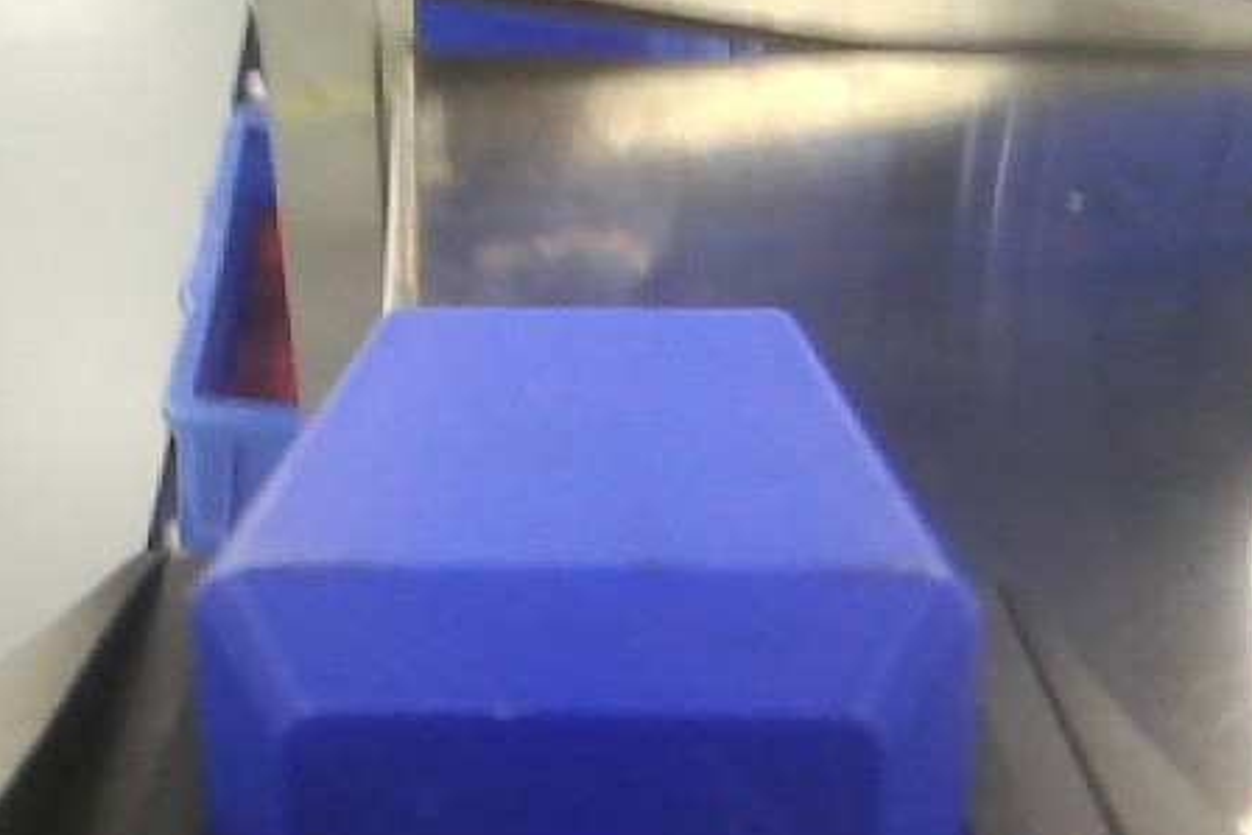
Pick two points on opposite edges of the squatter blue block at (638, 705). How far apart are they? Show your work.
Physical size ≈ 4.2 cm
Opposite edges: (202, 705), (971, 705)
Apparent size = 971 - 202 = 769 px
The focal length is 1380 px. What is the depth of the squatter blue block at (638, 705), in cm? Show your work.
Depth = focal length · physical size / apparent size = 1380 · 4.2 / 769 = 7.5 cm
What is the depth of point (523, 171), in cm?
50.6
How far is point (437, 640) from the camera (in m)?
0.07
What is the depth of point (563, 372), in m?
0.12
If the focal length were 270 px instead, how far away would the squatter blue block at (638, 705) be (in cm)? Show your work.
Depth = focal length · physical size / apparent size = 270 · 4.2 / 769 = 1.5 cm
